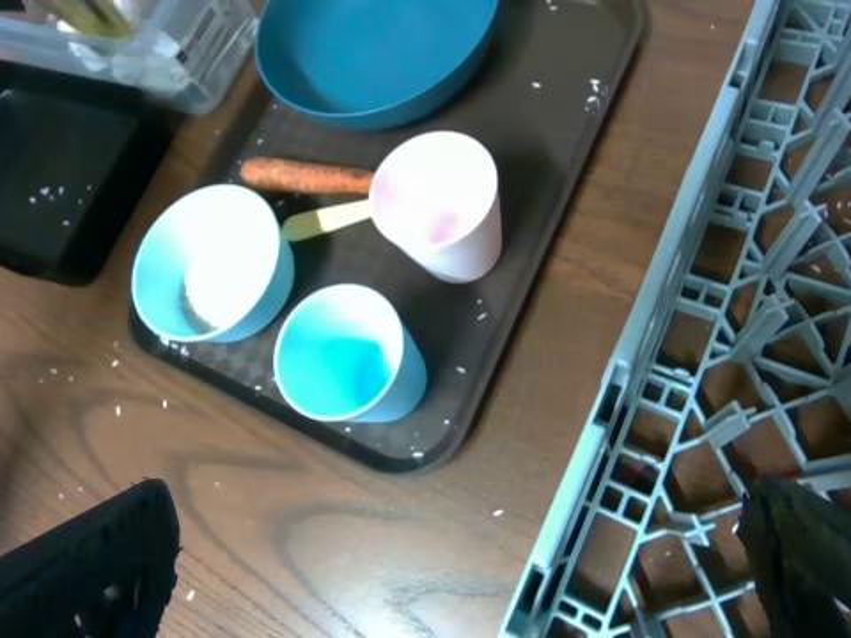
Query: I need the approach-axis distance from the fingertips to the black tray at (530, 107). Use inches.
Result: The approach depth from the fingertips to the black tray at (530, 107) is about 15.4 inches.
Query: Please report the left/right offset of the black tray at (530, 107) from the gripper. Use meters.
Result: The sideways correction needed to align the end effector with the black tray at (530, 107) is 0.060 meters to the right.
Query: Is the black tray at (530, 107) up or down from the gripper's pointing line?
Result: To aim directly at the black tray at (530, 107), the end effector must shift, in its own frame, up.
